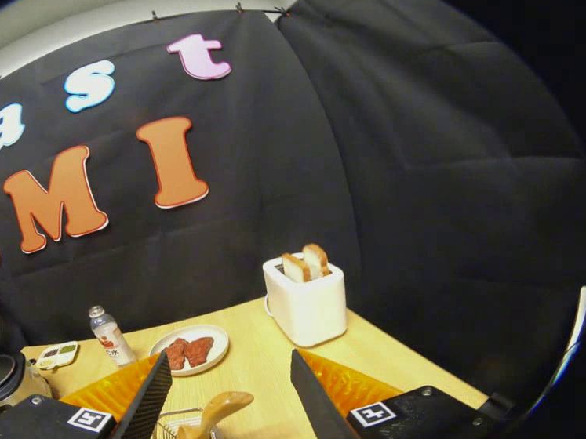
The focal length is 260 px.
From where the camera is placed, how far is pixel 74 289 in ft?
1.761

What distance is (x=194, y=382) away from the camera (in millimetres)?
361

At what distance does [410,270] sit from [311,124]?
2.062ft

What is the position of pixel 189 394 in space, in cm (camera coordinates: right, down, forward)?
(-16.7, 36.8, 32.4)

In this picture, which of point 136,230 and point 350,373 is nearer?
point 350,373

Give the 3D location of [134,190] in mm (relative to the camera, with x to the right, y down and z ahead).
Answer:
(-447, -105, 612)

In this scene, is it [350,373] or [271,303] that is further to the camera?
[271,303]

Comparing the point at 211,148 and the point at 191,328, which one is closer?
the point at 191,328

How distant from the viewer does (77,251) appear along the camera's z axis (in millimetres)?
541

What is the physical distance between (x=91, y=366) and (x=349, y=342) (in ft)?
2.128

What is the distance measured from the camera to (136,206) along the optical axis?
0.619 metres

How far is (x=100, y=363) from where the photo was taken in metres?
0.397

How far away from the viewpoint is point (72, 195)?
524 mm

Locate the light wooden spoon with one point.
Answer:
(216, 419)

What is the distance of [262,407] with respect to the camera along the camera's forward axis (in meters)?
0.286

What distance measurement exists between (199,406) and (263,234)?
58.2cm

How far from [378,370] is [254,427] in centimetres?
22.6

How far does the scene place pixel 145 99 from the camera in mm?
598
